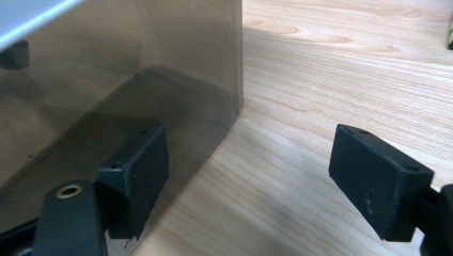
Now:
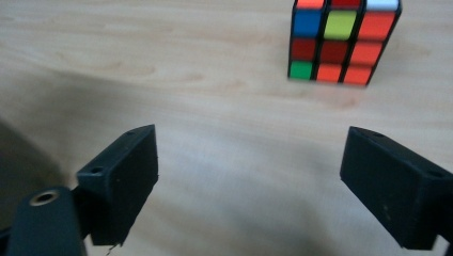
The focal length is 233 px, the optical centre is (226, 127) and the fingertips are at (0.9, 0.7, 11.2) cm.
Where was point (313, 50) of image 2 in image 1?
out of view
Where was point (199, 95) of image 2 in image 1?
[350, 55]
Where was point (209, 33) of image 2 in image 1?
[348, 4]
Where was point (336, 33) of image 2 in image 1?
out of view
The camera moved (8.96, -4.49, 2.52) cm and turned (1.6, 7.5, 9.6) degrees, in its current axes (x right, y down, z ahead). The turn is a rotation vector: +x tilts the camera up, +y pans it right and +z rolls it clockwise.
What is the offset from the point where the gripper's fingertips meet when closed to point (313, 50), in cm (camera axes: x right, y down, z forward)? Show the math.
Match in image 1: out of view, so can't triangulate
Depth by eye ≈ 15.3 cm
Right of the camera = (x - centre x) × depth / focal length = (313 - 226) × 15.3 / 233 = 5.7 cm
Down from the camera = (y - centre y) × depth / focal length = (50 - 127) × 15.3 / 233 = -5.1 cm
From the fingertips = (right, down, depth) - fingertips = (5.7, -5.1, 15.3) - (0.9, 0.7, 11.2) = (4.8, -5.8, 4.1) cm
Between the fingers? no
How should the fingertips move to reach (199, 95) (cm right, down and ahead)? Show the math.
Match in image 1: (350, 55)
Lens distortion: small
With the camera's turn undone = (350, 55) rotated by (-1.6, -7.5, -9.6) degrees = (300, 50)
Shift in x = 300 - 199 = 101 px
Pixels from centre = 300 - 226 = 74 px
Depth = (focal length × move right - pixels from centre × move ahead) / shift = (233 × 8.96 - 74 × 2.52) / 101 = (2087.68 - 186.48) / 101 = 1901.2 / 101 = 18.8 cm
Right of the camera = (x - centre x) × depth / focal length = (199 - 226) × 18.8 / 233 = -2.2 cm
Down from the camera = (y - centre y) × depth / focal length = (95 - 127) × 18.8 / 233 = -2.6 cm
From the fingertips = (right, down, depth) - fingertips = (-2.2, -2.6, 18.8) - (0.9, 0.7, 11.2) = (-3.1, -3.3, 7.6) cm
Between the fingers? no
